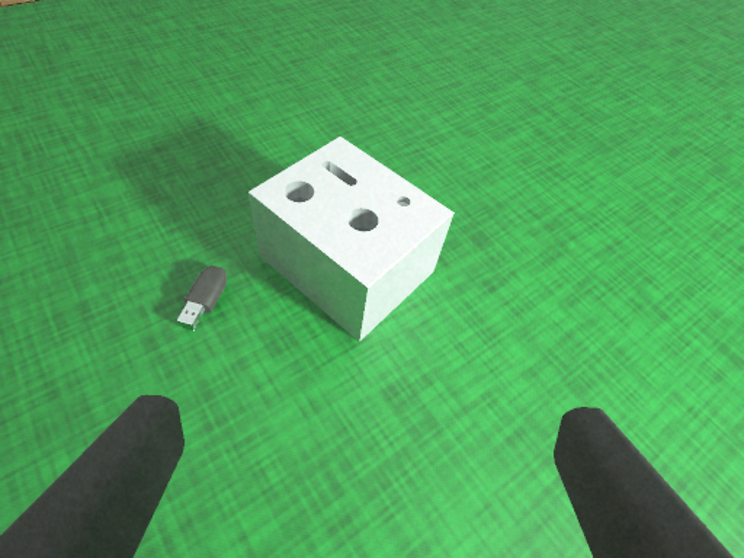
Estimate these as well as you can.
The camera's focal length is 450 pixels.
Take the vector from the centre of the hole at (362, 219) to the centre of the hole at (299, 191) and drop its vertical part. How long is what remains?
35 mm
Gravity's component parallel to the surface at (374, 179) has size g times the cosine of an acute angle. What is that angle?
90°
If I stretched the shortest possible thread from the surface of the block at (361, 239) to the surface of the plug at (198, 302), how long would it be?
22 mm
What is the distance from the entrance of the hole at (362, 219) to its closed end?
14 mm
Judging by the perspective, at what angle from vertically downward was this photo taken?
35°
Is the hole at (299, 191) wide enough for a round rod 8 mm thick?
yes
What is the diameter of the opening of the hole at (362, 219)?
15 mm
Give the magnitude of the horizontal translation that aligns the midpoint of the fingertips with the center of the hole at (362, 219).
124 mm
